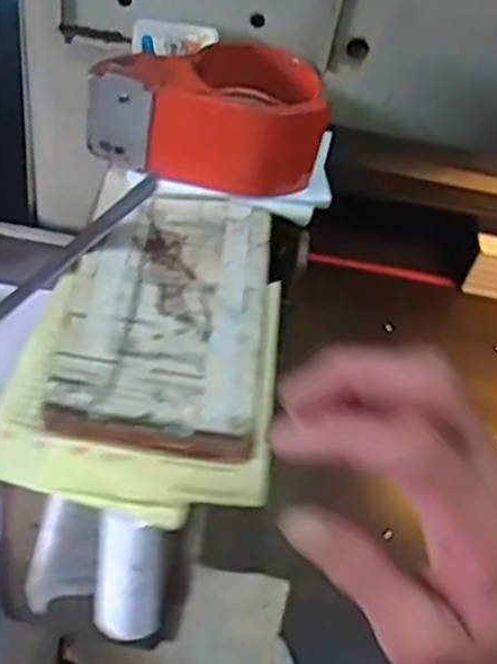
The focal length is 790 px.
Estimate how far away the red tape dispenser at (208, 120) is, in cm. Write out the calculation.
Edge pixels: (87, 118), (330, 118)
Real span ≈ 15.0 cm
Span in the image = 330 - 87 = 243 px
Depth = focal length × real span / span in the image = 790 × 15.0 / 243 = 48.8 cm
